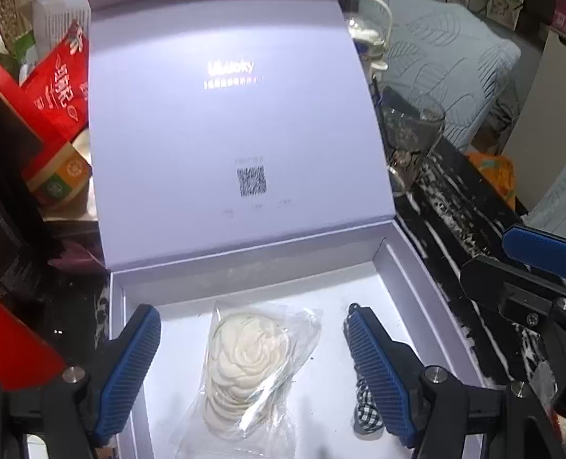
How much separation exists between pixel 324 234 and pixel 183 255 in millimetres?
102

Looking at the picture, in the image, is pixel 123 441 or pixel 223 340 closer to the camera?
pixel 123 441

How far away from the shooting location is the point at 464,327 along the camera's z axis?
254 millimetres

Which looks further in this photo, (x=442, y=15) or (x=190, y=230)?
(x=442, y=15)

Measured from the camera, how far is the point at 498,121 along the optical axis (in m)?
1.52

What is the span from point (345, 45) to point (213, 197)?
175 millimetres

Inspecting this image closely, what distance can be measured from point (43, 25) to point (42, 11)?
0.064 feet

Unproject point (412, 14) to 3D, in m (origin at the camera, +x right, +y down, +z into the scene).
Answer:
(0.296, -0.460, 0.538)

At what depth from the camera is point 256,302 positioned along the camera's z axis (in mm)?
255

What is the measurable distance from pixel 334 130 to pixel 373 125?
1.47 inches

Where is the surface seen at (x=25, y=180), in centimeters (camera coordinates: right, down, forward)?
(-18.6, -3.6, 17.5)

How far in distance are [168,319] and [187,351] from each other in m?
0.03

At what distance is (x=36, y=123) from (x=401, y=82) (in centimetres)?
63.8

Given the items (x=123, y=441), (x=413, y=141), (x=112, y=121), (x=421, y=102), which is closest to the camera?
(x=123, y=441)

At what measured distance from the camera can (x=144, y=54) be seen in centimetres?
20.3

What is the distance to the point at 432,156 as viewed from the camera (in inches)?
16.80

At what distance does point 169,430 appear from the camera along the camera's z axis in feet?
0.59

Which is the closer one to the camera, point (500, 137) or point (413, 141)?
point (413, 141)

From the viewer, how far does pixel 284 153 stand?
0.748ft

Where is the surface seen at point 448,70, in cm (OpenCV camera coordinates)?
(31.2, -28.7, 47.7)

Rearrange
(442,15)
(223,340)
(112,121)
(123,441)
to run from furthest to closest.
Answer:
1. (442,15)
2. (223,340)
3. (112,121)
4. (123,441)

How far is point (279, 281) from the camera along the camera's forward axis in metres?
0.27

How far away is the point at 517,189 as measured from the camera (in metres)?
1.42
